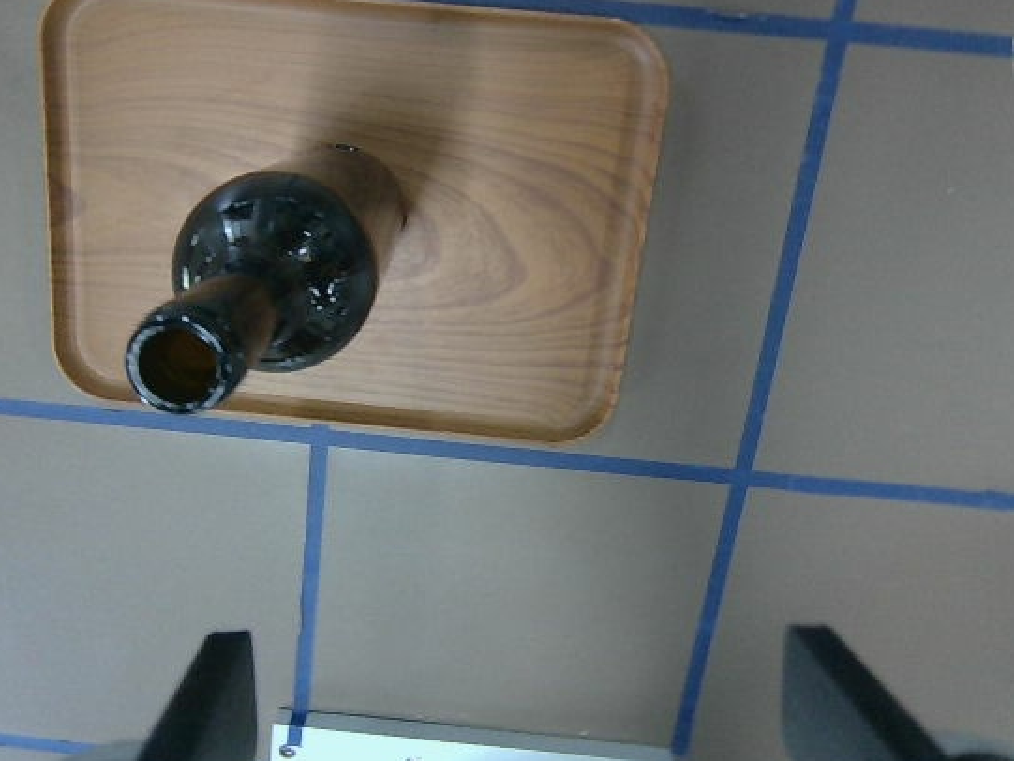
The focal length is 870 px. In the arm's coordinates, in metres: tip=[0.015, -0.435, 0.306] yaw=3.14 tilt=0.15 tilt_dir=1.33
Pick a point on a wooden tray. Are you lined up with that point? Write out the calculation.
Wooden tray: at (512, 120)
Going straight down, the gripper lands at: (491, 296)
Offset right in the image ~ 0.012 m
Offset up in the image ~ 0.091 m
Image right, in the arm's axes = (cos(yaw), sin(yaw)) = (cos(3.14), sin(3.14)) = (-1.000, 0.002)
Image up, in the arm's axes = (-sin(yaw), cos(yaw)) = (-0.002, -1.000)
Move = offset right * image right + offset up * image up = 0.012 * (-1.000, 0.002) + 0.091 * (-0.002, -1.000) = (-0.012, -0.091) m
Target = tip + move = (0.015, -0.435) + (-0.012, -0.091) = (0.003, -0.526) m
Distance to move = sqrt((-0.012)**2 + (-0.091)**2) = 0.092 m
Lined up (within 0.02 m)? 0.092 >= 0.02, so no
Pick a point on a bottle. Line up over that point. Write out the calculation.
Bottle: at (283, 252)
Going straight down, the gripper lands at: (491, 296)
Offset right in the image ~ -0.069 m
Offset up in the image ~ 0.054 m
Image right, in the arm's axes = (cos(yaw), sin(yaw)) = (cos(3.14), sin(3.14)) = (-1.000, 0.002)
Image up, in the arm's axes = (-sin(yaw), cos(yaw)) = (-0.002, -1.000)
Move = offset right * image right + offset up * image up = -0.069 * (-1.000, 0.002) + 0.054 * (-0.002, -1.000) = (0.069, -0.054) m
Target = tip + move = (0.015, -0.435) + (0.069, -0.054) = (0.084, -0.489) m
Distance to move = sqrt(0.069**2 + (-0.054)**2) = 0.088 m
Lined up before the move (within 0.02 m)? 0.088 >= 0.02, so no
